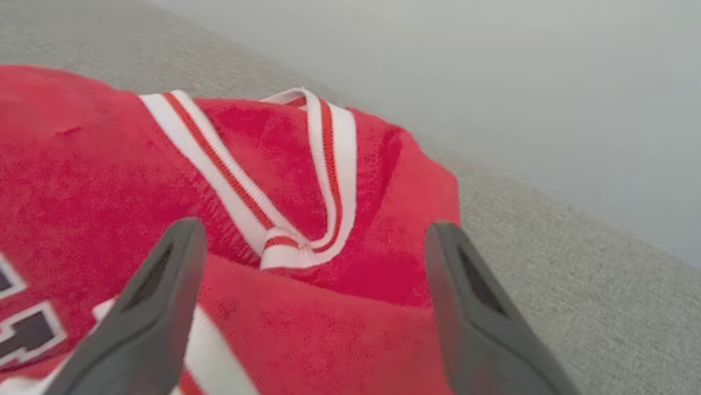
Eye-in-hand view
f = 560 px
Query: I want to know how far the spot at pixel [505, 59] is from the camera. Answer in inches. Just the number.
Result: 14.8
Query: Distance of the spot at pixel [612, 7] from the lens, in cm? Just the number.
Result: 32.3
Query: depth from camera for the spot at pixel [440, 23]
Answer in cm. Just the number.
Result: 38.0
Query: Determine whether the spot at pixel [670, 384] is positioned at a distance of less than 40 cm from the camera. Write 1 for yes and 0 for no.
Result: 1
